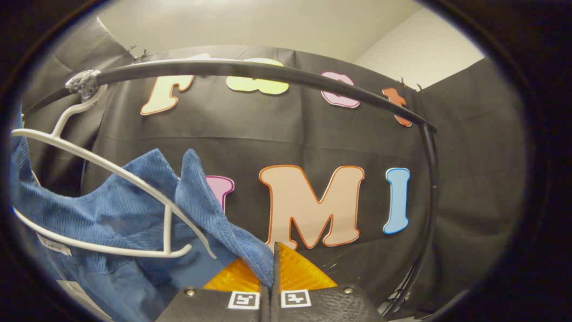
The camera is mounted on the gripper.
Depth comparison between the point at x=342, y=112 and the point at x=171, y=161: which is farther? -> point at x=342, y=112
Need to know the nearer one: the point at x=392, y=141 or the point at x=240, y=156. -> point at x=240, y=156
From where this photo was taken, how far away is the point at x=280, y=51? (in millimetres) Digits only. -> 703
Depth estimate for the point at x=221, y=109, please. (in millimetres) Digits only. -> 514
What's the spatial distance between the point at x=280, y=51 and the point at x=171, y=161? (in millimetres) Digits only. -> 766
Find the depth of the point at x=364, y=269. (in millimetres) Digits only. -> 475
